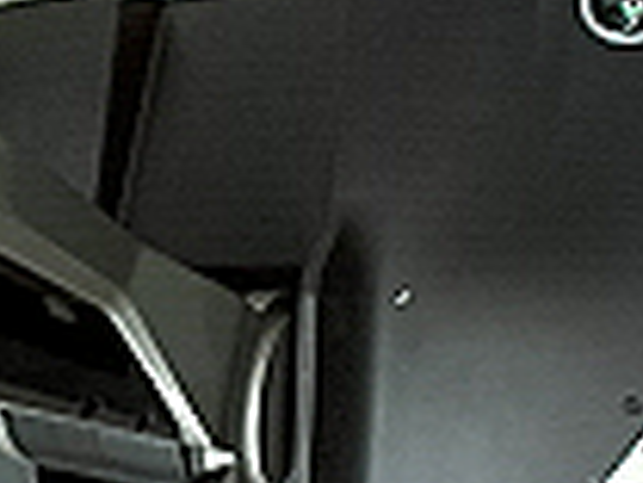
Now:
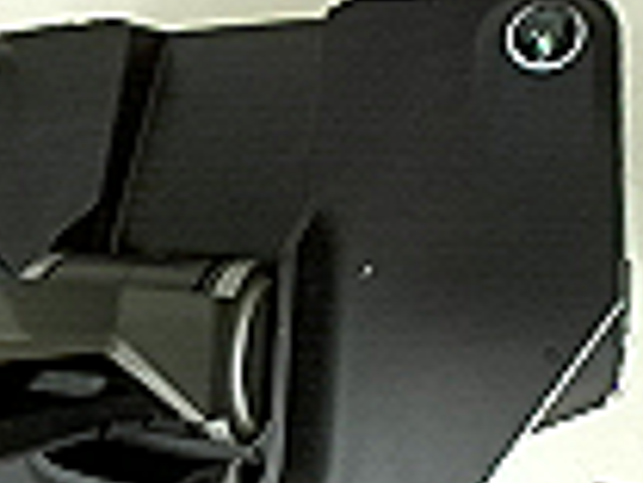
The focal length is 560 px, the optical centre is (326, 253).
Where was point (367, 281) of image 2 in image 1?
[405, 310]
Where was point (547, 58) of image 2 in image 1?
[634, 26]
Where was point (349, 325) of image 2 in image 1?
[384, 362]
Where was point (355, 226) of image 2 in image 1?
[390, 242]
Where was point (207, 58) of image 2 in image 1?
[211, 28]
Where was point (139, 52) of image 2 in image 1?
[131, 24]
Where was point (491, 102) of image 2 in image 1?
[560, 83]
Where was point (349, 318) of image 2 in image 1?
[384, 355]
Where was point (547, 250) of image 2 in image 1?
[630, 275]
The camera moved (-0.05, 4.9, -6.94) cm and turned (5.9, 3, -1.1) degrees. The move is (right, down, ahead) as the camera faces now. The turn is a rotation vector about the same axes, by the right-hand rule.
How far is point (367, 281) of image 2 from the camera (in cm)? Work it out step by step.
Same point in image 1: (405, 310)
Lens distortion: small
Without the rotation = (405, 310) rotated by (-5.9, -3, 1.1) degrees = (375, 370)
Disparity in y = 370 - 281 = 89 px
Pixels from centre = 370 - 253 = 117 px
Depth = (focal length × move down - pixels from centre × move ahead) / disparity = (560 × 4.9 - 117 × (-6.94)) / 89 = (2744 - (-811.98)) / 89 = 3555.98 / 89 = 40.0 cm
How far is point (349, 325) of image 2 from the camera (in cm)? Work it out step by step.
Same point in image 1: (384, 362)
Lens distortion: small
Without the rotation = (384, 362) rotated by (-5.9, -3, 1.1) degrees = (353, 424)
Disparity in y = 424 - 325 = 99 px
Pixels from centre = 424 - 253 = 171 px
Depth = (focal length × move down - pixels from centre × move ahead) / disparity = (560 × 4.9 - 171 × (-6.94)) / 99 = (2744 - (-1186.74)) / 99 = 3930.74 / 99 = 39.7 cm
